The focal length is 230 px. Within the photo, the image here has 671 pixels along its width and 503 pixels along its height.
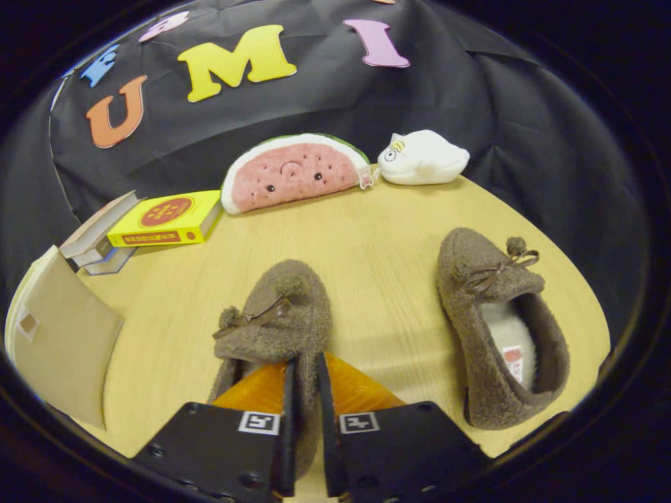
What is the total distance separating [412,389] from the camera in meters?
0.134

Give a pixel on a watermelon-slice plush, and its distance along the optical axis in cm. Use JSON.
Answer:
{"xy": [294, 171], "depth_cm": 39.0}

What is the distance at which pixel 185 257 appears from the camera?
31.5cm

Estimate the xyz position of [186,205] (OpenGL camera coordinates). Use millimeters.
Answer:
(-321, 120, -405)

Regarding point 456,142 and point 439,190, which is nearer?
point 439,190

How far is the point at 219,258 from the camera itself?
11.84 inches

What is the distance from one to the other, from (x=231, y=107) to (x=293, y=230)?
21.95 inches

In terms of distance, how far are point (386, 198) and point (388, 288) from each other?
0.882 ft

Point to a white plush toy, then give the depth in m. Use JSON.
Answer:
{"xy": [423, 159], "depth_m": 0.389}

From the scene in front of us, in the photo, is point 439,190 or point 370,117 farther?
point 370,117

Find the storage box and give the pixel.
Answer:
(61, 336)

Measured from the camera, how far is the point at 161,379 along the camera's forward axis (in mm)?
131

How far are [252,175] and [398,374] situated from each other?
1.372 feet

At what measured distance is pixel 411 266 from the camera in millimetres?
258

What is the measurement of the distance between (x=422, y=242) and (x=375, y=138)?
1.783 ft

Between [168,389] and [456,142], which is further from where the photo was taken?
[456,142]

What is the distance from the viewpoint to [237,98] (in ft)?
1.588

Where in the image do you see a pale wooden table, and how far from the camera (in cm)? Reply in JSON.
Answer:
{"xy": [377, 244], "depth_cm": 30.4}

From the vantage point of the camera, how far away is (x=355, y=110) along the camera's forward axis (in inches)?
22.72

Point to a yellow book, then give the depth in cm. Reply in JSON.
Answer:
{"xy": [168, 218], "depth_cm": 36.0}

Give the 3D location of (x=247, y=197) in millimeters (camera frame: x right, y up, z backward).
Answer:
(-169, 122, -402)

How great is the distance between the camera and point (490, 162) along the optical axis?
663 millimetres
